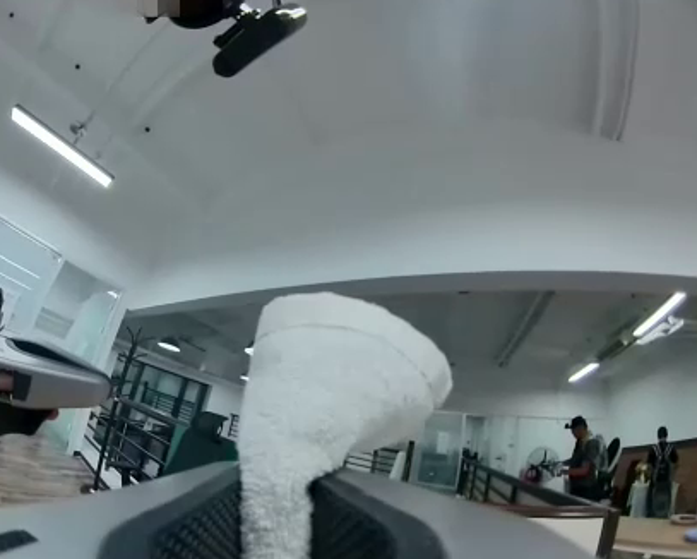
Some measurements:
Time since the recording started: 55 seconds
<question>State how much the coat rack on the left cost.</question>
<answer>Can't tell from the photo.</answer>
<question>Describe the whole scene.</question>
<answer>A gripper holds a white, fuzzy cloth in the foreground, inside a bright room with white walls and a white ceiling. Long light fixtures hang overhead, and there are glass partitions and dark railings further back. Two people stand in the background on the right.</answer>
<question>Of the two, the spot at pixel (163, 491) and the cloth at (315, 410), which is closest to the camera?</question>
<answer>spot at pixel (163, 491)</answer>
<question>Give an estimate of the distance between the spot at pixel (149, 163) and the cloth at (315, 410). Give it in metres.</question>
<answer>3.29</answer>
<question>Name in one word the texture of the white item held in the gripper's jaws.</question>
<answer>Fuzzy</answer>
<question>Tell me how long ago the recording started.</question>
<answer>The recording started 55 seconds ago.</answer>
